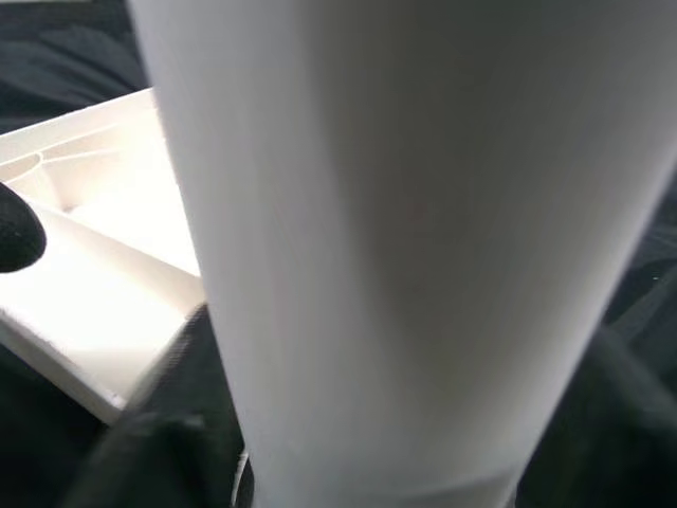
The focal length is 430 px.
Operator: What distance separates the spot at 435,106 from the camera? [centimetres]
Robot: 4.4 cm, roughly.
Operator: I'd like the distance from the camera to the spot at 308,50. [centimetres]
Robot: 4.4 cm, roughly.
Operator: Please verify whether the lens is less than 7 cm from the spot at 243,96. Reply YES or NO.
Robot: YES.
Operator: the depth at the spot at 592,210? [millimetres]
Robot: Roughly 53 mm from the viewpoint.
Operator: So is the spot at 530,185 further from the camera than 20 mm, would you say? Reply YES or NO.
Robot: YES.
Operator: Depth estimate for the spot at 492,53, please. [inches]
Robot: 1.6 in, roughly.
